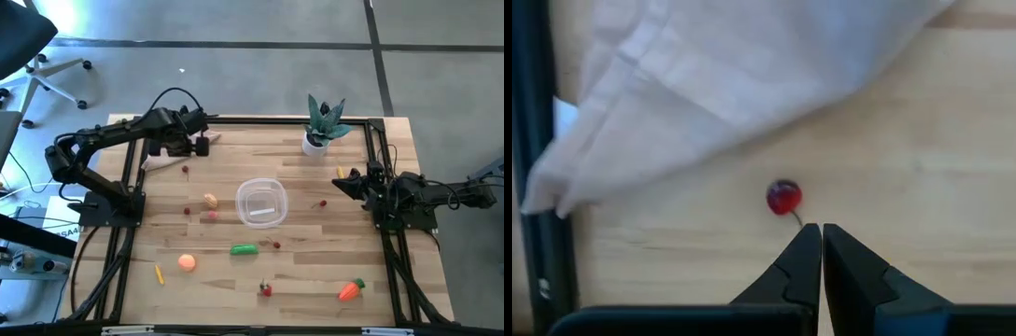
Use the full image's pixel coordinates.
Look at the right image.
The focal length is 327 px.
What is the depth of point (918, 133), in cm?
21.5
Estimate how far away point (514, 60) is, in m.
0.201
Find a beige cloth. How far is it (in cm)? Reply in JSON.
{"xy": [704, 82], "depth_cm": 19.5}
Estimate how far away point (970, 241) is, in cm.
22.6
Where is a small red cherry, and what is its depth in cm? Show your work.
Position in the image: (784, 196)
Edge pixels: (766, 202), (800, 202)
Apparent size = 800 − 766 = 34 px
Physical size ≈ 2.1 cm
Distance = focal length × physical size / apparent size = 327 × 2.1 / 34 = 20.2 cm
